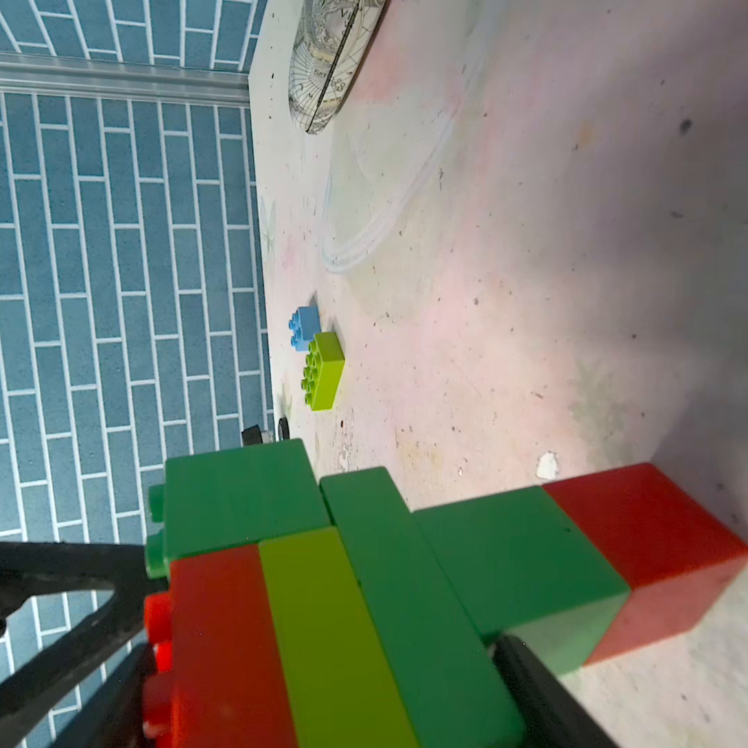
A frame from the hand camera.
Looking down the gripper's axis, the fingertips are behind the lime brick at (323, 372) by 28.1 cm.
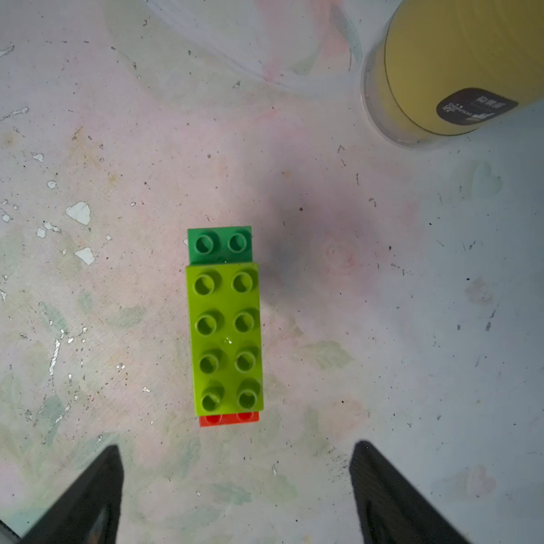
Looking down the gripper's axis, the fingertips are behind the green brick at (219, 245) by 8.2 cm.
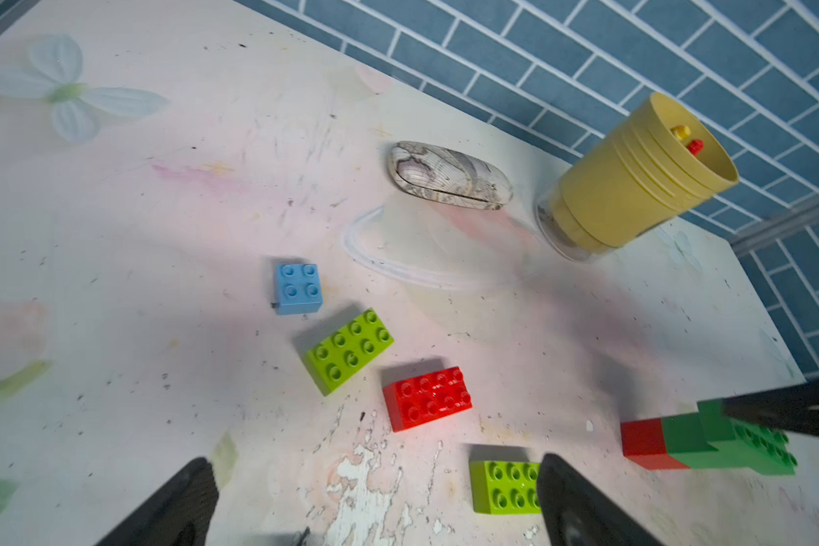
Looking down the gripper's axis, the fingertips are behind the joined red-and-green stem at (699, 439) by 12.1 cm.
